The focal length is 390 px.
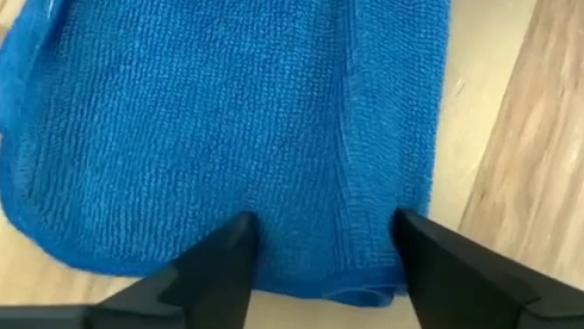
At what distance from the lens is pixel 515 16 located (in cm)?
11.9

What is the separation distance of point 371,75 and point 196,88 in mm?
49

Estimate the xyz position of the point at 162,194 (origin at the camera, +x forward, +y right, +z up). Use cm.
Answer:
(10.5, -3.6, -0.8)

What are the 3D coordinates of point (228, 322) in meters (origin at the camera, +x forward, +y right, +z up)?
(0.077, -0.013, -0.032)

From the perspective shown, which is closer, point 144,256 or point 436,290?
point 436,290

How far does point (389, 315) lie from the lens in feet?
0.355

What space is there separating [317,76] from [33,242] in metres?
0.092

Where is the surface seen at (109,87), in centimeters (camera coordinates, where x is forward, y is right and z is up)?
(10.9, -5.2, 2.2)

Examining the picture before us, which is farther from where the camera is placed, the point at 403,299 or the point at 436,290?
the point at 403,299

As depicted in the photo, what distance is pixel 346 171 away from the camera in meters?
0.101

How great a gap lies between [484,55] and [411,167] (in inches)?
1.74

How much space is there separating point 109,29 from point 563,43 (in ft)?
0.446

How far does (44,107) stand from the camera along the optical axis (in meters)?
0.108

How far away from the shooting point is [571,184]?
4.39 inches

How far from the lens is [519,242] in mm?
110

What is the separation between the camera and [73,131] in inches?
4.21

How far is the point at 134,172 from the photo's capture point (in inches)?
4.18

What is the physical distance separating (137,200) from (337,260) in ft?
0.185

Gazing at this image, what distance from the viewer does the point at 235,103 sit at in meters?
0.109

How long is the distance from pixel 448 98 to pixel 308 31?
0.047 m
